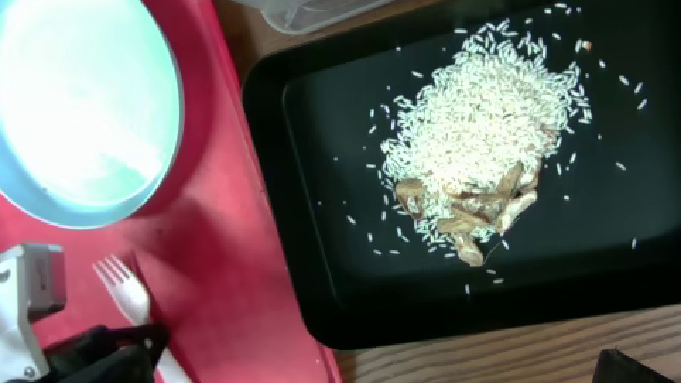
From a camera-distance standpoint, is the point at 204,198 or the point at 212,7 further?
the point at 204,198

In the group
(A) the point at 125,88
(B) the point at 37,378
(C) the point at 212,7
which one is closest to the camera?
(B) the point at 37,378

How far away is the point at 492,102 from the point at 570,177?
6.6 cm

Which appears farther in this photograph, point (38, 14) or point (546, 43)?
point (38, 14)

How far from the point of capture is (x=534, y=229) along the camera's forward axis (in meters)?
0.281

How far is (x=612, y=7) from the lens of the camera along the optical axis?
9.83 inches

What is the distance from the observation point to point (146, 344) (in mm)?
331

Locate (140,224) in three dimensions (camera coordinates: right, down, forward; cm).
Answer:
(-15.0, 2.5, 35.5)

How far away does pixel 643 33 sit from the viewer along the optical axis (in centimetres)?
24.8

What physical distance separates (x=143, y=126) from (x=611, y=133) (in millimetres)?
309

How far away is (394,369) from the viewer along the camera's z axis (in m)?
0.322

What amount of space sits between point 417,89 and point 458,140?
41 millimetres

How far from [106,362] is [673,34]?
0.303 m

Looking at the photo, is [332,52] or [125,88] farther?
[125,88]

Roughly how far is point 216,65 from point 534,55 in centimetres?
20.5

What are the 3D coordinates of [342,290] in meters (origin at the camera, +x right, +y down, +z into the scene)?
(0.002, 0.070, 0.322)

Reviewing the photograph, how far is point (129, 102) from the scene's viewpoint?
0.336m

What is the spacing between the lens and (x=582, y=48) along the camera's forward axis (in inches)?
10.11

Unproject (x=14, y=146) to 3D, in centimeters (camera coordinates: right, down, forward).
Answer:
(-25.0, -3.5, 36.9)

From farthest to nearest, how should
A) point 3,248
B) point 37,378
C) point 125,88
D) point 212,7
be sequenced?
point 3,248, point 125,88, point 212,7, point 37,378

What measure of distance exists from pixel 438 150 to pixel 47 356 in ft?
0.843

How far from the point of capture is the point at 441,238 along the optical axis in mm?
297

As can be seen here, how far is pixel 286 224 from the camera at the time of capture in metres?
0.298
